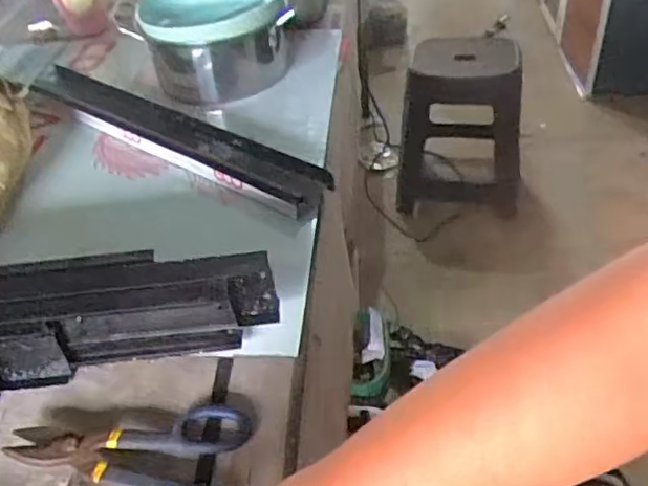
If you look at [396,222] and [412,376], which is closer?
[412,376]

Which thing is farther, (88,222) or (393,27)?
(393,27)

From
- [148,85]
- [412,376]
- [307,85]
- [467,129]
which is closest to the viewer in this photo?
[307,85]

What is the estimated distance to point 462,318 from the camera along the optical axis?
1.926 m

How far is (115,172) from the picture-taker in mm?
853

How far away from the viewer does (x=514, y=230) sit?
74.82 inches

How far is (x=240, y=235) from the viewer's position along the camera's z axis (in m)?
0.767

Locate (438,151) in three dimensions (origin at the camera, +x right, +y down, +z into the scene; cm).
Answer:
(38.3, -30.6, 215.6)

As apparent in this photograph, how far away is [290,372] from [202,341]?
0.294 ft

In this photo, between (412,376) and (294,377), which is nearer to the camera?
(294,377)

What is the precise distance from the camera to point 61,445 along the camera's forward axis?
52.8 centimetres

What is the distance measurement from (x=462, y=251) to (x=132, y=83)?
1.131 meters

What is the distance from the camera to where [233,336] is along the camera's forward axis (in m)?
0.601

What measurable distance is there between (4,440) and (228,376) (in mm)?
191

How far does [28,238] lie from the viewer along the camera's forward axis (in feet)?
2.759

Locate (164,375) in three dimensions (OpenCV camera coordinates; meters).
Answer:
(-0.146, 0.121, 0.592)

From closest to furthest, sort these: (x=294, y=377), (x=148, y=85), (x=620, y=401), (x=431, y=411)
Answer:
(x=620, y=401) < (x=431, y=411) < (x=294, y=377) < (x=148, y=85)

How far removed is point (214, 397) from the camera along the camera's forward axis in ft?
1.871

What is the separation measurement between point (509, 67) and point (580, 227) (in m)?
0.577

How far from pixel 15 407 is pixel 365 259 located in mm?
1346

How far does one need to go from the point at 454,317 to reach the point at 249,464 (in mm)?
1473

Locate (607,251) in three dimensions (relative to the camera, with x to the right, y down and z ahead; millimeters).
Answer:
(849, 27, 1935)

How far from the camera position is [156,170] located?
2.767 feet
